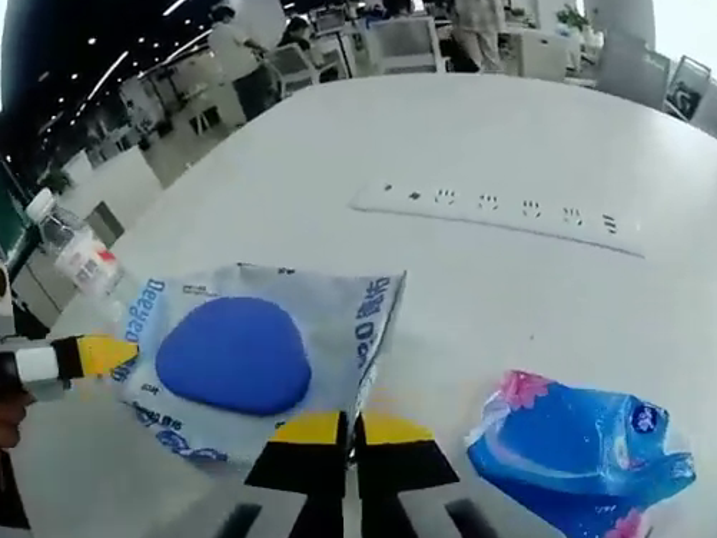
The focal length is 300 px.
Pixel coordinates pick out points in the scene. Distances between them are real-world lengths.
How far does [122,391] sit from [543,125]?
1.936ft

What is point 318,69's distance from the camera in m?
2.197

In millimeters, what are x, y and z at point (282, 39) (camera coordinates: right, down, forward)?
(-647, -2059, 2059)

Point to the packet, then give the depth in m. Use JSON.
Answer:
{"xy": [236, 352], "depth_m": 0.166}

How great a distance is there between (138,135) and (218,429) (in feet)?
20.382

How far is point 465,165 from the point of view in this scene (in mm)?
311

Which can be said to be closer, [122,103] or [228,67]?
[228,67]

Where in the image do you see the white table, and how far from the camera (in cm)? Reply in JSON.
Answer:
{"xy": [487, 302], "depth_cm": 19.1}

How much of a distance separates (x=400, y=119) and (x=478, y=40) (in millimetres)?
2054

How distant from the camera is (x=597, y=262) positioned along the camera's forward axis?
0.187m

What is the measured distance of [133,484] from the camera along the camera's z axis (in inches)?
5.42

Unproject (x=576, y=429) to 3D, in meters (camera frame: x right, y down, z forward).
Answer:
(0.098, 0.070, 0.094)

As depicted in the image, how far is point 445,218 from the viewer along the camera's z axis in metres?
0.257

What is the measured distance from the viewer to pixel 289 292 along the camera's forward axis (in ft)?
0.614

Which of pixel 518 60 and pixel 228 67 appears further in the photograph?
pixel 228 67

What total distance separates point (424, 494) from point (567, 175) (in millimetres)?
339

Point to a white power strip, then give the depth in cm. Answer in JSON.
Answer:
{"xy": [501, 209], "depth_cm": 25.0}

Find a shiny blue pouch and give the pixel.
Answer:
[580, 467]

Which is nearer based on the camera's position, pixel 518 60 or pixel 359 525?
pixel 359 525

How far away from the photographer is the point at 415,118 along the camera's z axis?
434mm

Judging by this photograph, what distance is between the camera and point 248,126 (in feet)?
2.115
